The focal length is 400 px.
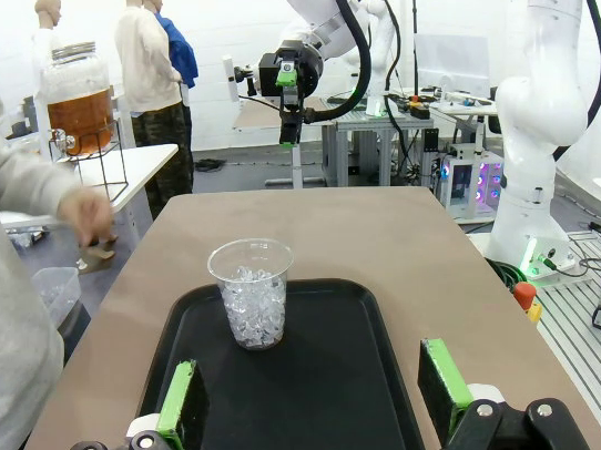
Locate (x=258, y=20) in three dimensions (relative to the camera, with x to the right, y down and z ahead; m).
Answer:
(-0.387, -1.882, 3.370)

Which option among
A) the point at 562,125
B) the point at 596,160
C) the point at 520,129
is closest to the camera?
the point at 562,125

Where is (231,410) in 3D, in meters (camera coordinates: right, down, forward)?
(-0.070, 0.185, 0.370)

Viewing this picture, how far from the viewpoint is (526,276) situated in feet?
2.36

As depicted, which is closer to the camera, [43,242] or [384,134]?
[384,134]

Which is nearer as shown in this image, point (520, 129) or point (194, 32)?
point (520, 129)

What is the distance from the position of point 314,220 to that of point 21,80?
14.072 feet

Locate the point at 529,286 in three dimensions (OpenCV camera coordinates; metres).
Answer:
(0.366, 0.098, 0.568)

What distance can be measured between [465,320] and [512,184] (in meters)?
0.38

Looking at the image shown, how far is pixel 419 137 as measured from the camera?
2.43 metres

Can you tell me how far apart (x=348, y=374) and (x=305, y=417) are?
0.07 m

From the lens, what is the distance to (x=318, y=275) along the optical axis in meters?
0.59

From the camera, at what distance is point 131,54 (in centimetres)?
186.8

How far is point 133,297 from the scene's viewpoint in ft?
1.80

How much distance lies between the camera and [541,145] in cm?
67.2

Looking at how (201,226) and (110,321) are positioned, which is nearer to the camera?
(110,321)

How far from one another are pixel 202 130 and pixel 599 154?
11.596 ft

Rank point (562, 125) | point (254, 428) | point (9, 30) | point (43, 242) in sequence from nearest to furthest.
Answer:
point (254, 428), point (562, 125), point (43, 242), point (9, 30)

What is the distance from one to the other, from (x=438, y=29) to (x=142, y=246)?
380.2cm

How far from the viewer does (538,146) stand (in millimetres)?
675

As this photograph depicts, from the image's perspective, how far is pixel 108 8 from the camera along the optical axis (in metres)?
3.18

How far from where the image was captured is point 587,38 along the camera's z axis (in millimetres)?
2211

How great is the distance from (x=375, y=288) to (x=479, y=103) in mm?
2251
